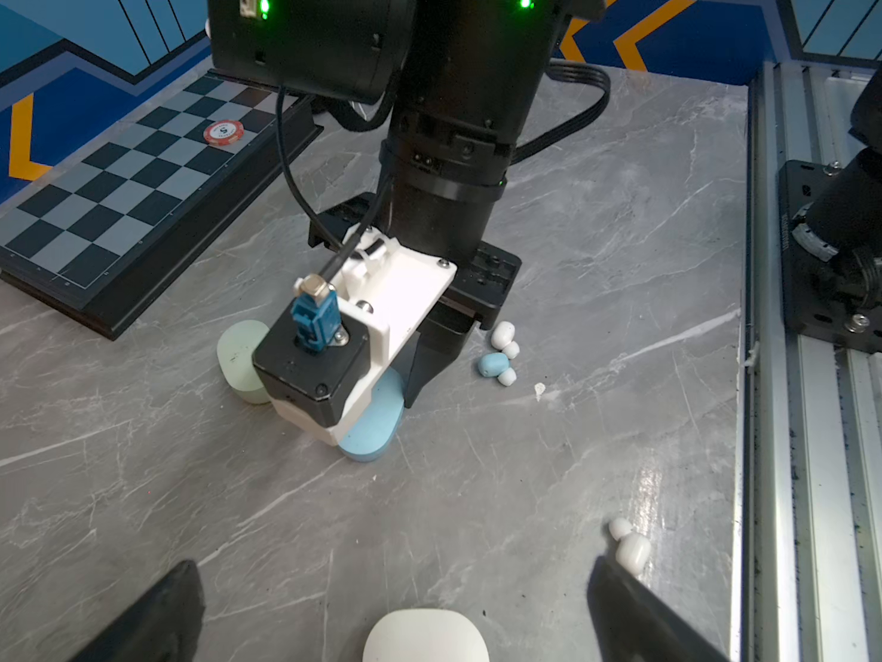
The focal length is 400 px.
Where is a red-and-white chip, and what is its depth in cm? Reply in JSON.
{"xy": [223, 132], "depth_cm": 40.6}
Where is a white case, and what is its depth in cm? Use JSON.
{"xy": [426, 661], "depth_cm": 18.6}
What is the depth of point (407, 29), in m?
0.13
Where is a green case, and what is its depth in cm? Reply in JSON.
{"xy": [240, 366], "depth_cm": 27.4}
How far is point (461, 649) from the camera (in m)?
0.19
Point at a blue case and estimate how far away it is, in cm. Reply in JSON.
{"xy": [373, 428], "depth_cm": 24.3}
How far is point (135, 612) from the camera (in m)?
0.07
